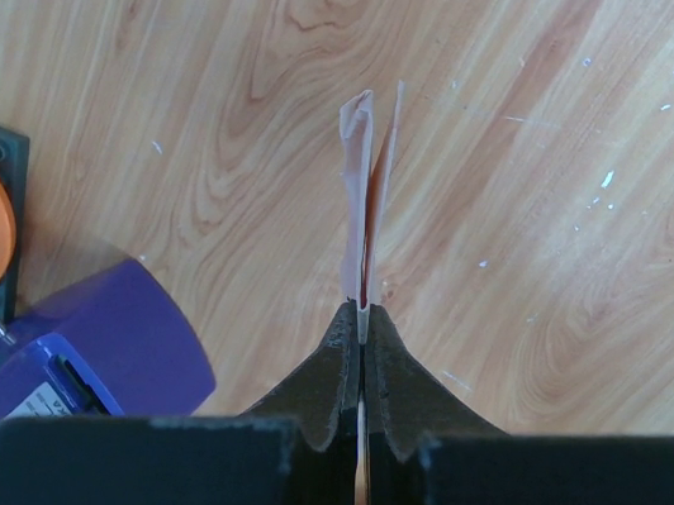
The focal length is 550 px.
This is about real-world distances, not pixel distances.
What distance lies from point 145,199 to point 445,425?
255 mm

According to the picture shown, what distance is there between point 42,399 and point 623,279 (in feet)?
0.91

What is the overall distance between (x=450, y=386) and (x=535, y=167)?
0.13 m

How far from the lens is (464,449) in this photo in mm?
33

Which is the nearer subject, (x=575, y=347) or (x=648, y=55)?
(x=648, y=55)

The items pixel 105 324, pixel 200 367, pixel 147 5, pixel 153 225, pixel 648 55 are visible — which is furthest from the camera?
pixel 200 367

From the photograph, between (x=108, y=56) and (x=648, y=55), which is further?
(x=108, y=56)

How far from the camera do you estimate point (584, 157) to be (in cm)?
24.3

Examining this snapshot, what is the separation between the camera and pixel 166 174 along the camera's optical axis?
11.28 inches

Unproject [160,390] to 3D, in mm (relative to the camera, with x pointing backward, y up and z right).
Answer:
(-291, -72, -92)

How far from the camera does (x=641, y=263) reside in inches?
10.10

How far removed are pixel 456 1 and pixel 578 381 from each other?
202mm

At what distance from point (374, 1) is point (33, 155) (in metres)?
0.20

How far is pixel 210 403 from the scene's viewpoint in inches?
13.38

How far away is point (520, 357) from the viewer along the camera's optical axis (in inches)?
11.37

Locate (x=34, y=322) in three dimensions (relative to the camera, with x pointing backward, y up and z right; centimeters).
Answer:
(-29.1, -3.6, -15.5)

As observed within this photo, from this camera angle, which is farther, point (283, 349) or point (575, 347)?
point (283, 349)

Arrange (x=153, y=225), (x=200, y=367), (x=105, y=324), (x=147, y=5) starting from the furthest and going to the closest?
(x=200, y=367)
(x=153, y=225)
(x=105, y=324)
(x=147, y=5)

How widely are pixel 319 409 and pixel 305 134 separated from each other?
0.20 metres

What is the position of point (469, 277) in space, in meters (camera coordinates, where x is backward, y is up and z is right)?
(-0.276, -0.013, 0.068)

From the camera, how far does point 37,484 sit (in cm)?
3.3

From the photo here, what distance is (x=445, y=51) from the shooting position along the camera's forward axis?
0.24 meters

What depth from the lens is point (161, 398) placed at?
0.950 feet
